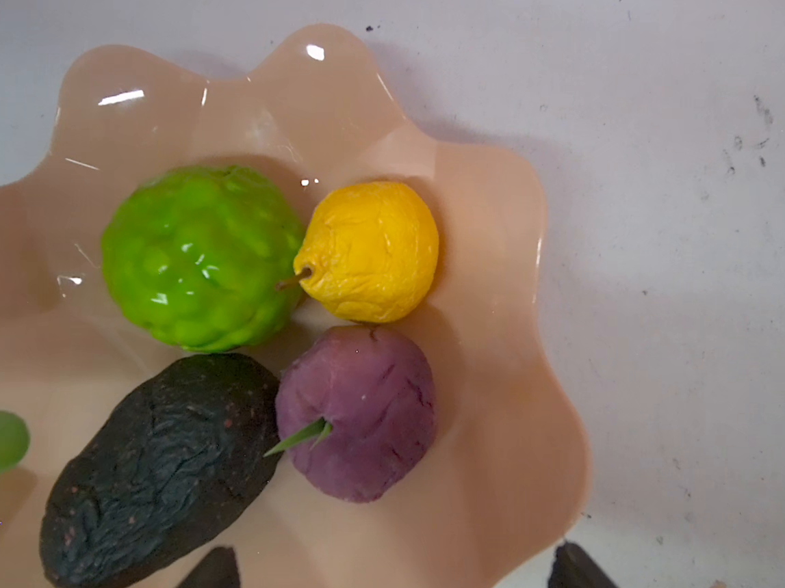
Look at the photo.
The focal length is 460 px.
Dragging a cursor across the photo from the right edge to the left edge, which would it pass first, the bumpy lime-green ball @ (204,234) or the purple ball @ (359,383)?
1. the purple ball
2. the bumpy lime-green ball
1
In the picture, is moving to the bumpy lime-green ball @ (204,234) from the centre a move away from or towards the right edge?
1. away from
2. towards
1
